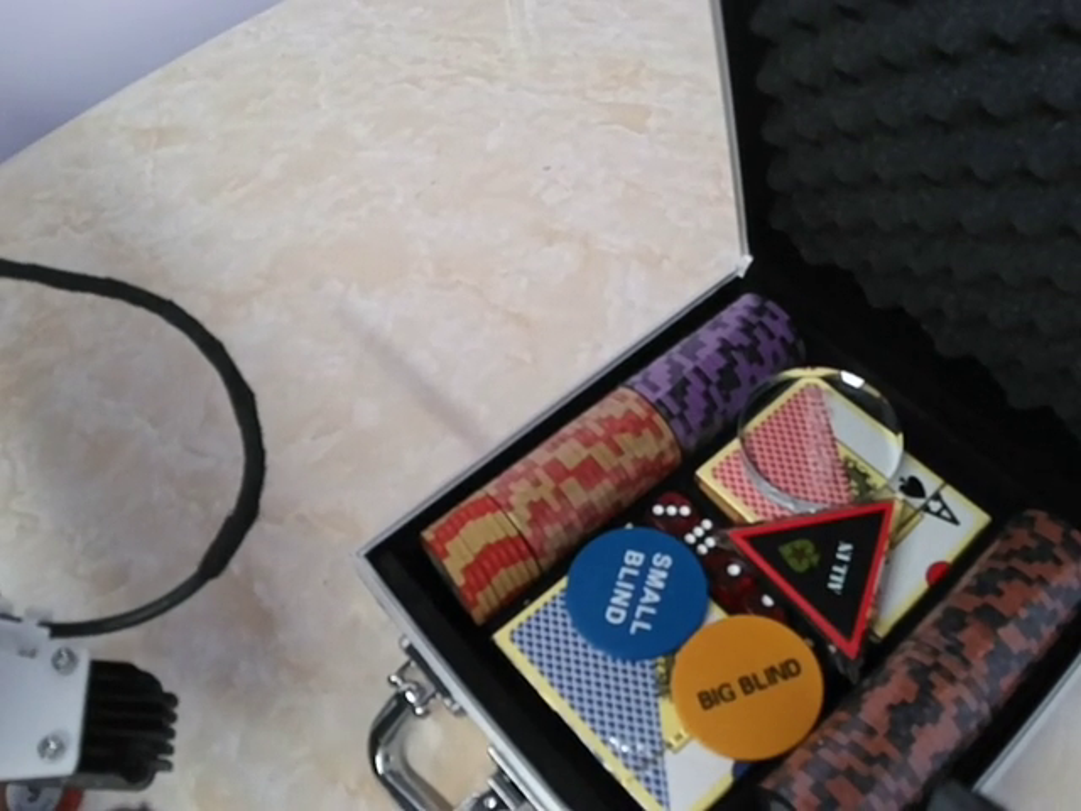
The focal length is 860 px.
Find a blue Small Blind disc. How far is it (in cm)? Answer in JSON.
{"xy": [637, 592], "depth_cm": 28.8}
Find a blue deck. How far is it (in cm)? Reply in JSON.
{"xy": [592, 668], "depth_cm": 27.8}
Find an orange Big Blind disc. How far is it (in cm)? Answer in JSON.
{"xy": [749, 686], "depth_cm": 26.4}
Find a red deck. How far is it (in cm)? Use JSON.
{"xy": [733, 480], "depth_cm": 31.2}
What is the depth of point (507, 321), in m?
0.41
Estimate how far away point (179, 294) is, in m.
0.45
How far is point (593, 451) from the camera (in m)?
0.31
